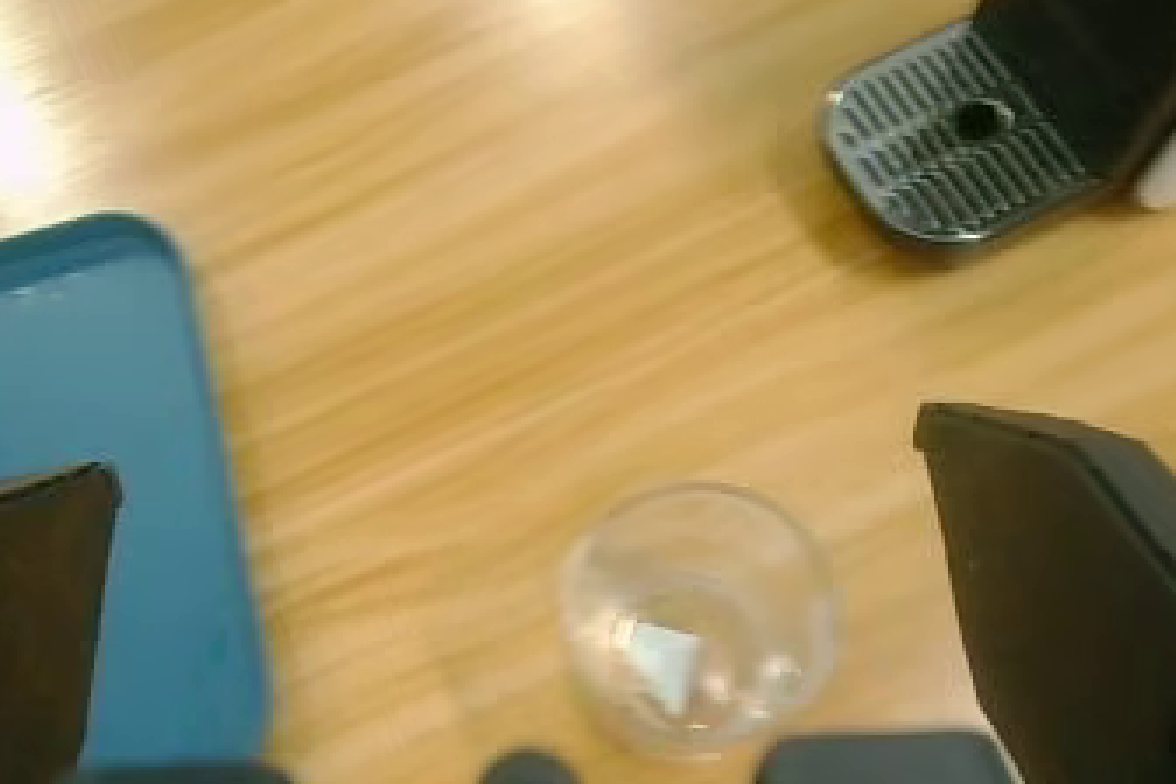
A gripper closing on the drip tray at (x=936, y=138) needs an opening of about 2.9 in.
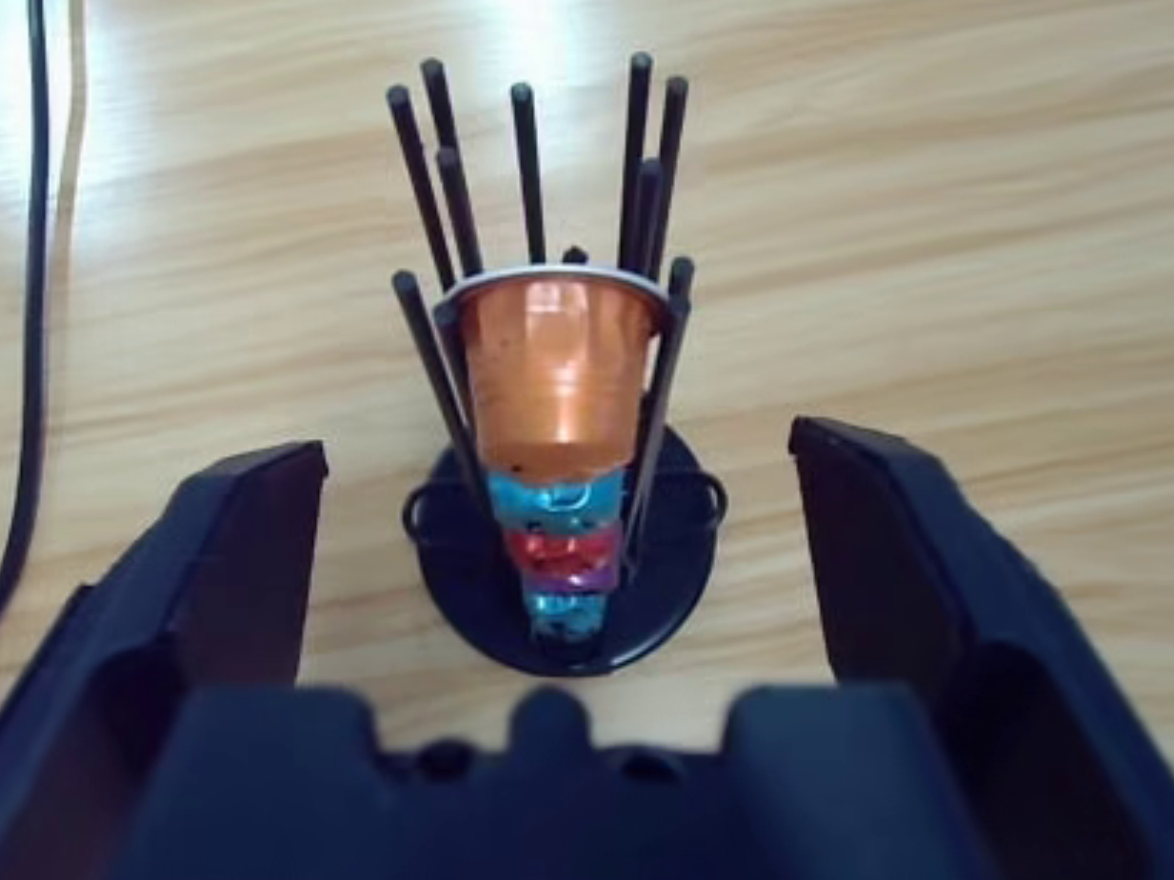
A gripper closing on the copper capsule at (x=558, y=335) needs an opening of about 1.0 in.
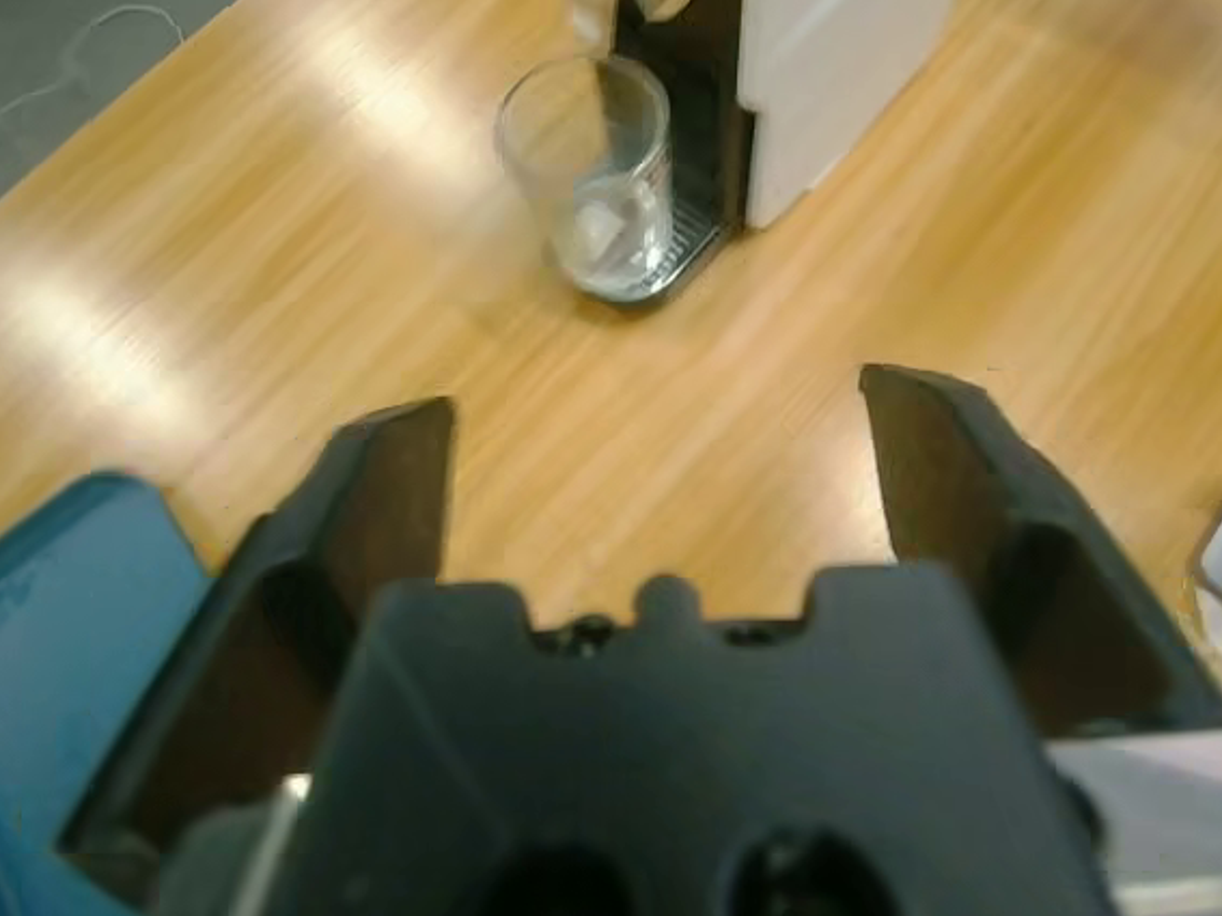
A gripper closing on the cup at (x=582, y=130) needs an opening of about 2.7 in.
